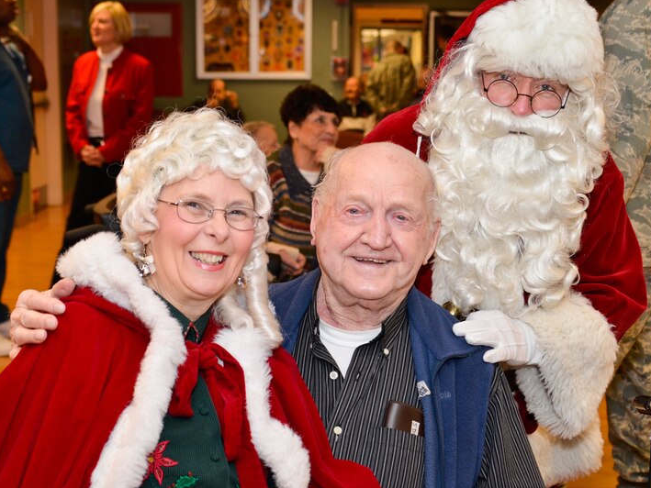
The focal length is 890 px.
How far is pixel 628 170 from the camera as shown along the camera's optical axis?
105 inches

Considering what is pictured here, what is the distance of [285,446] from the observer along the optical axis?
1651 mm

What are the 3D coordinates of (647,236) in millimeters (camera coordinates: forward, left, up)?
(2920, -1063, 26)

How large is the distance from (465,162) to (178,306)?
0.88m

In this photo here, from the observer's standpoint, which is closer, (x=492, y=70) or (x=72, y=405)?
(x=72, y=405)

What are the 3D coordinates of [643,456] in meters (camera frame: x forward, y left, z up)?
(3.08, -1.11, -0.74)

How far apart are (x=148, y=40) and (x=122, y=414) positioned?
1140cm

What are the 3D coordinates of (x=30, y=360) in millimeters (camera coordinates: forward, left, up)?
(1529, 508, -200)

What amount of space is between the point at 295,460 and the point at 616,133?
5.08 ft

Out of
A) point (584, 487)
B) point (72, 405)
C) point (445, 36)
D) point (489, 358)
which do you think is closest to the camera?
point (72, 405)

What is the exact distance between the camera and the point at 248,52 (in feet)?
40.6

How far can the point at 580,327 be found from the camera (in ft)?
6.94

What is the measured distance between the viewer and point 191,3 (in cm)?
1231

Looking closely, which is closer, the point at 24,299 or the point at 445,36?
the point at 24,299

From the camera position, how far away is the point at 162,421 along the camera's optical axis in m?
1.56

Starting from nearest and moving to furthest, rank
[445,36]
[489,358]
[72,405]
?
[72,405], [489,358], [445,36]

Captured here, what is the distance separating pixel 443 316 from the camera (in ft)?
6.68

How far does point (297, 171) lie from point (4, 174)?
1.72 metres

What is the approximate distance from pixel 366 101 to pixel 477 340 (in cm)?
824

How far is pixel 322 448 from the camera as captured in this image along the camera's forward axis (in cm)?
175

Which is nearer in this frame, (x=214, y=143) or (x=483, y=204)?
(x=214, y=143)

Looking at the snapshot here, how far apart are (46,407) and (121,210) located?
421 millimetres

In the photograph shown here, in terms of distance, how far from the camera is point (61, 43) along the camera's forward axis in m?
10.6
